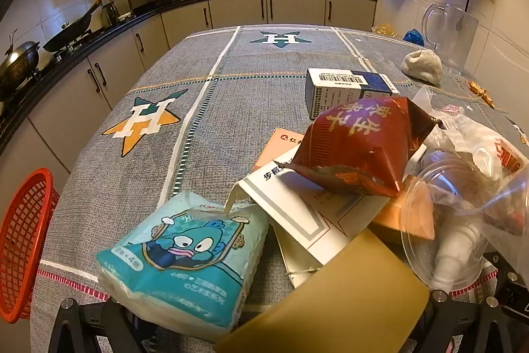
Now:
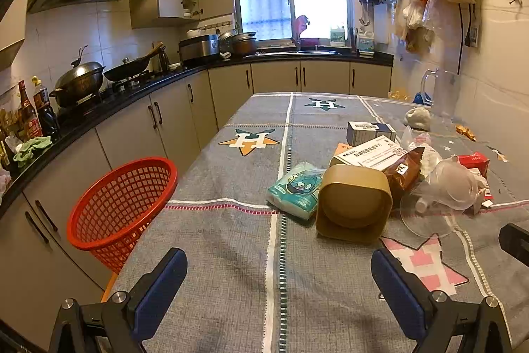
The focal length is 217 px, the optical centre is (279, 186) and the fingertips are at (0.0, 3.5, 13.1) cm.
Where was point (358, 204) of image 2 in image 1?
out of view
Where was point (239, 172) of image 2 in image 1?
[106, 197]
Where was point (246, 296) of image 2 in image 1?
out of view
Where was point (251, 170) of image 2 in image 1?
[124, 190]
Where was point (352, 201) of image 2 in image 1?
out of view
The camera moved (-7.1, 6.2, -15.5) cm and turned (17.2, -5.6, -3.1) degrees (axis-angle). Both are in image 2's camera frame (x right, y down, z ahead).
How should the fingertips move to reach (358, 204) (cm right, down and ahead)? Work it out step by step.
Match in image 1: out of view, so can't triangulate
Depth ≈ 17.3 cm
Right of the camera ≈ 6.6 cm
Down from the camera ≈ 1.5 cm
From the fingertips = (right, down, depth) − fingertips = (6.6, 1.5, 17.3) − (0.0, 3.5, 13.1) = (6.6, -2.0, 4.2) cm
Between the fingers? no
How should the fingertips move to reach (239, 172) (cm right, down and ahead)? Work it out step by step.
Match in image 1: (106, 197)
Lens distortion: too large to triangulate
Depth ≈ 29.0 cm
Right of the camera ≈ -5.5 cm
Down from the camera ≈ -1.9 cm
From the fingertips = (right, down, depth) − fingertips = (-5.5, -1.9, 29.0) − (0.0, 3.5, 13.1) = (-5.5, -5.4, 15.9) cm
Between the fingers? no
